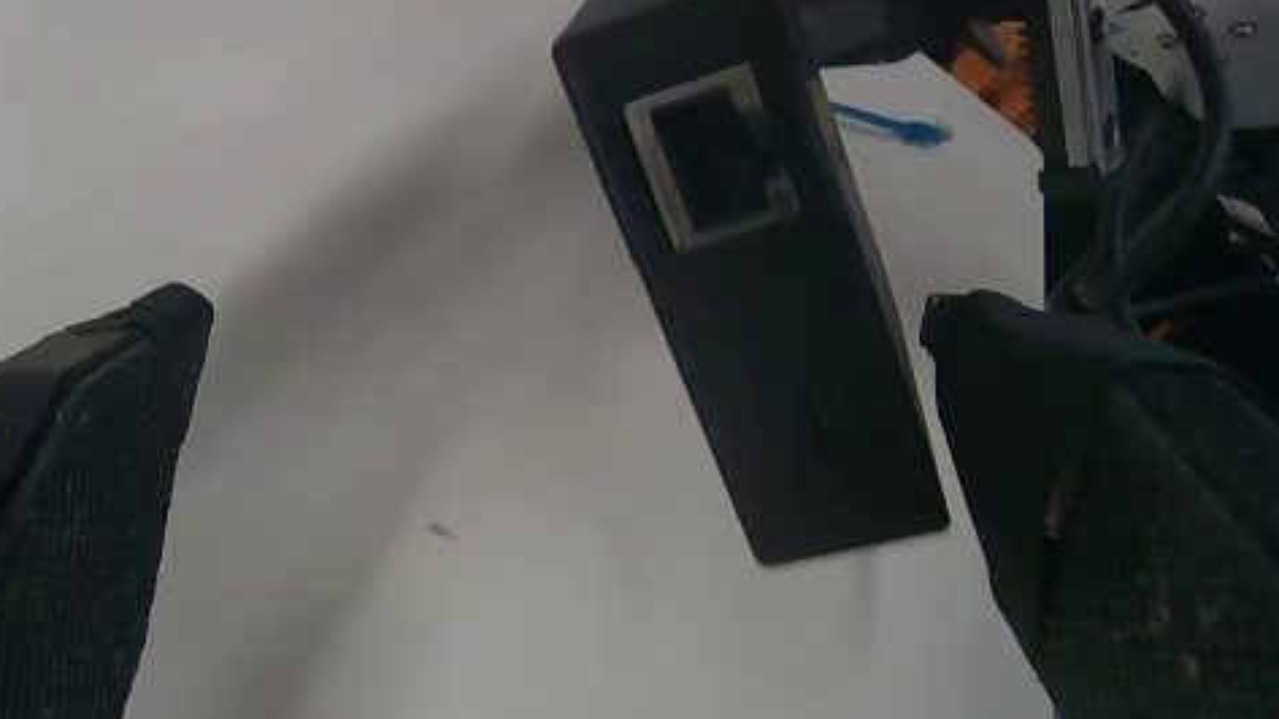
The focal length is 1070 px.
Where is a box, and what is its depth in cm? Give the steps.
Pixel: (755, 271)
Edges: (644, 287), (865, 212)
Span in the image = sqrt((865 - 644)**2 + (287 - 212)**2) = 233 px
True span ~ 2.3 cm
Depth = focal length * true span / span in the image = 1070 * 2.3 / 233 = 10.6 cm
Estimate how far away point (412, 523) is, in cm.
22.0
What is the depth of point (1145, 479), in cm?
6.8
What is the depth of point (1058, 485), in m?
0.078
